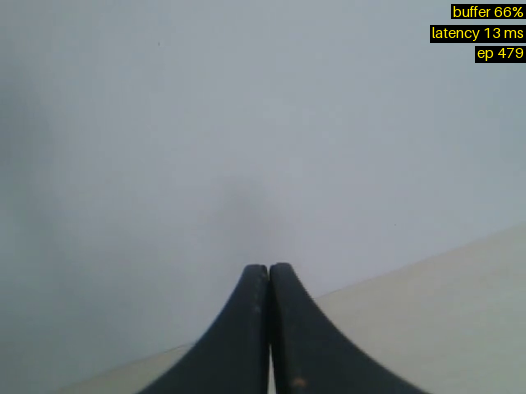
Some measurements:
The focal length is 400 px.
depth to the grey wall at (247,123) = 66.4 cm
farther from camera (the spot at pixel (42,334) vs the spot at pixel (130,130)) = the spot at pixel (42,334)
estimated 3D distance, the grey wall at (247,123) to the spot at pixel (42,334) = 61.1 cm
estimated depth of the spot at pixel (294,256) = 72.6 cm
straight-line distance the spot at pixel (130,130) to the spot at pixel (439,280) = 55.3 cm
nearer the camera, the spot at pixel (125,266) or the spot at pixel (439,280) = the spot at pixel (439,280)
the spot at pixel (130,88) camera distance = 66.6 cm
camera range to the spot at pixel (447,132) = 63.8 cm
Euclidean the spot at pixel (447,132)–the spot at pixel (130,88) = 51.1 cm
